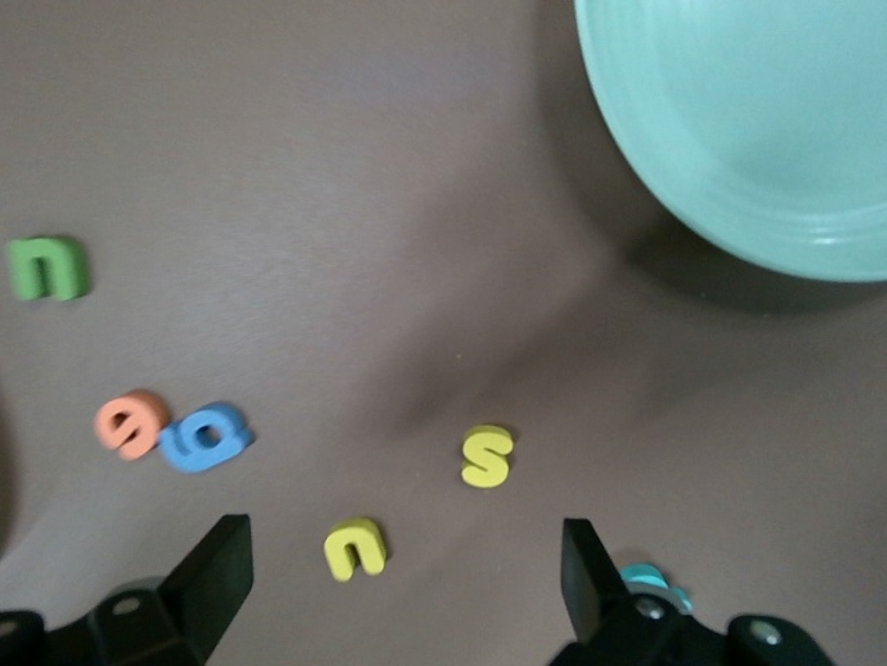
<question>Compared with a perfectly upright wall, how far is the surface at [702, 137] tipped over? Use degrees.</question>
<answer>79</answer>
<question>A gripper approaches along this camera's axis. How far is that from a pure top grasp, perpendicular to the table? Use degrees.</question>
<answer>12</answer>
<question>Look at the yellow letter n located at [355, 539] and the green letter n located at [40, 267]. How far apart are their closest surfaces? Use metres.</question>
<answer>0.14</answer>
